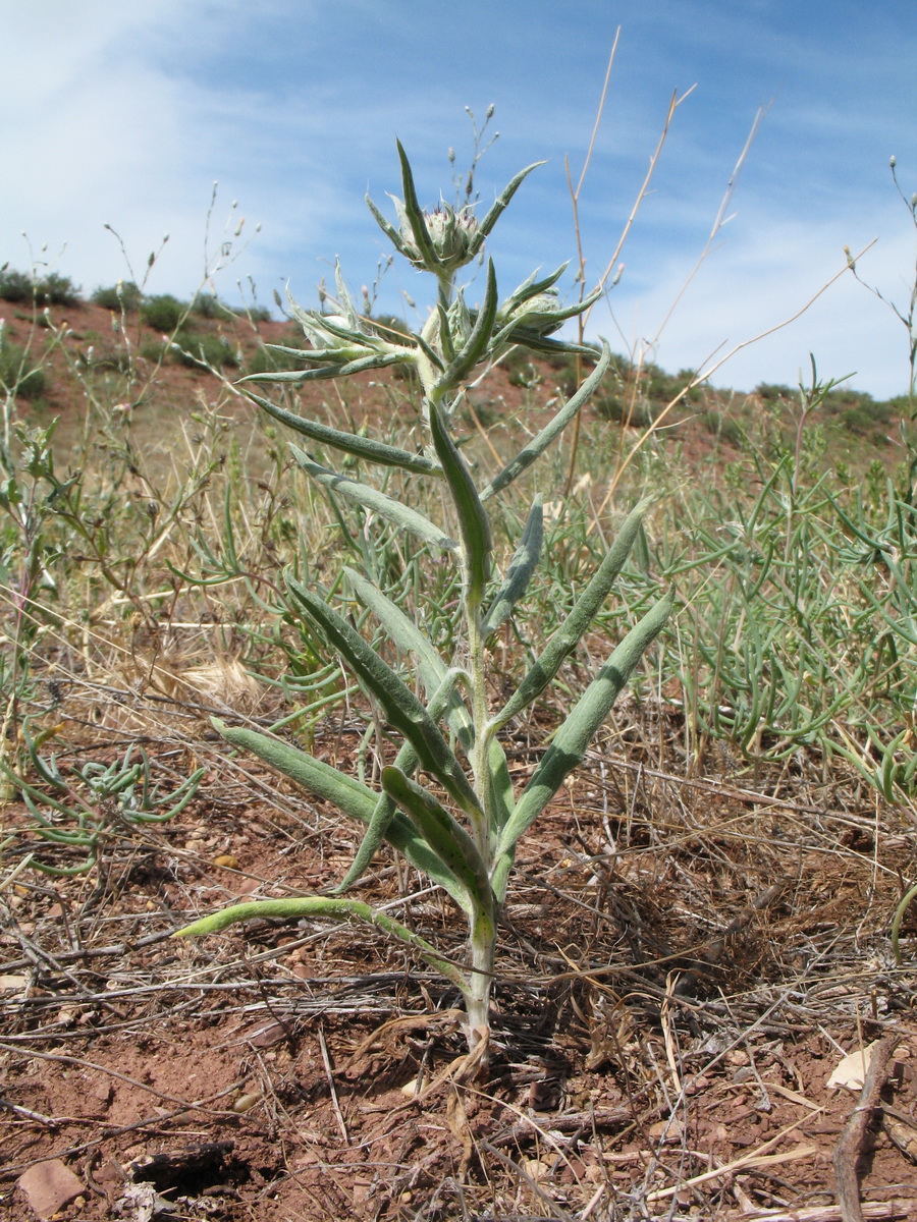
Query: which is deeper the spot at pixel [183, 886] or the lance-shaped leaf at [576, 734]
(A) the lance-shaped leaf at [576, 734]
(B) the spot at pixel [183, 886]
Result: (B)
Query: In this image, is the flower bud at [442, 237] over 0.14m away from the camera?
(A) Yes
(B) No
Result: (A)
